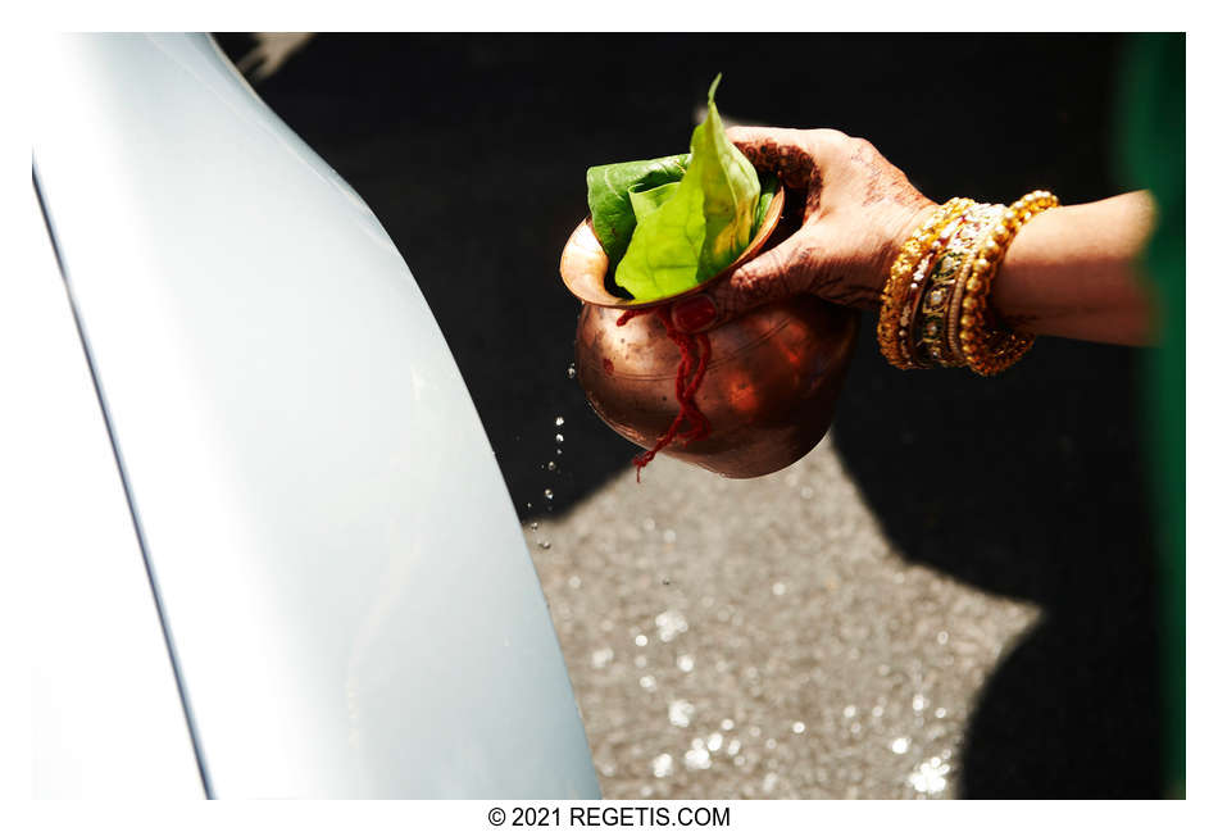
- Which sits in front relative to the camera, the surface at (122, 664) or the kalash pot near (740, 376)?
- the surface at (122, 664)
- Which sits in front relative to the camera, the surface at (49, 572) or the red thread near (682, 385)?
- the surface at (49, 572)
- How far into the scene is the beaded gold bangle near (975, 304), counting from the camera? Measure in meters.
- 0.555m
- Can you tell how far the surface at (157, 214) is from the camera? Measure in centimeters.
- 52.2cm
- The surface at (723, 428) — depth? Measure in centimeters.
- 59.4cm
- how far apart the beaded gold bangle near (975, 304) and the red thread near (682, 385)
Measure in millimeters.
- 123mm
